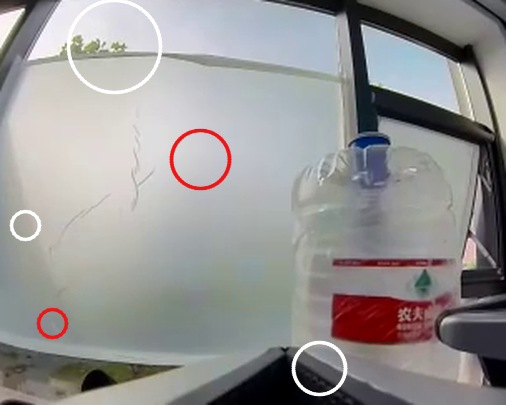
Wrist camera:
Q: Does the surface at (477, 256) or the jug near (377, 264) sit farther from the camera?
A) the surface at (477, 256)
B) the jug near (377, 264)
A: A
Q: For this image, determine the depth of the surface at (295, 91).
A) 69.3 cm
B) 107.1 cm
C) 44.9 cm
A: B
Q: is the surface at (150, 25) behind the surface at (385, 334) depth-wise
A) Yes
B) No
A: A
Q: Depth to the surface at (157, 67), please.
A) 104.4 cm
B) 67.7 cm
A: A
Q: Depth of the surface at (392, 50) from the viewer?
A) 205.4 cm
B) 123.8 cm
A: B
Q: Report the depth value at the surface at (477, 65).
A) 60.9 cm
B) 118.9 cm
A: B
